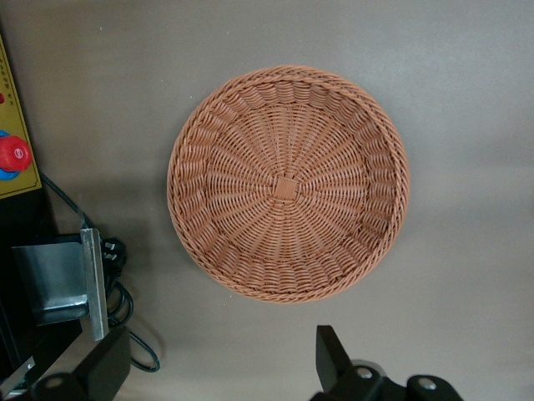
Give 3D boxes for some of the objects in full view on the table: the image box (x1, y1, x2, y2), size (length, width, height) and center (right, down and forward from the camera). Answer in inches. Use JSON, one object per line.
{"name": "round wicker basket", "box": [168, 65, 409, 303], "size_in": [11.1, 11.0, 2.4], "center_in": [1.0, -0.5, 16.4]}

